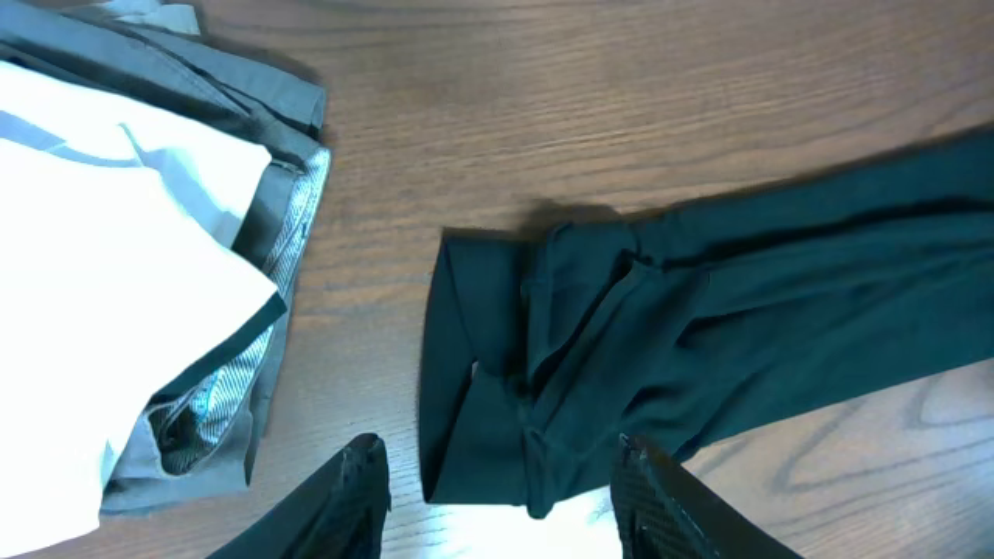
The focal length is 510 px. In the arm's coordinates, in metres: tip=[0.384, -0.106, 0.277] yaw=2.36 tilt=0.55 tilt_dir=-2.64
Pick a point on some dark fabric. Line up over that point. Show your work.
Dark fabric: pixel (677, 326)
Going straight down, the gripper lands at: (433, 349)
Error right in the image ≈ 0.171 m
Error up in the image ≈ 0.019 m
Image right, in the arm's axes = (cos(yaw), sin(yaw)) = (cos(2.36), sin(2.36)) = (-0.710, 0.704)
Image up, in the arm's axes = (-sin(yaw), cos(yaw)) = (-0.704, -0.710)
Move = error right · image right + error up · image up = 0.171 · (-0.710, 0.704) + 0.019 · (-0.704, -0.710) = (-0.135, 0.107) m
Target = tip + move = (0.384, -0.106) + (-0.135, 0.107) = (0.249, 0.001) m
Length of the move = √((-0.135)² + 0.107²) = 0.172 m
Lined up already (within 0.02 m)? 0.172 ≥ 0.02, so no
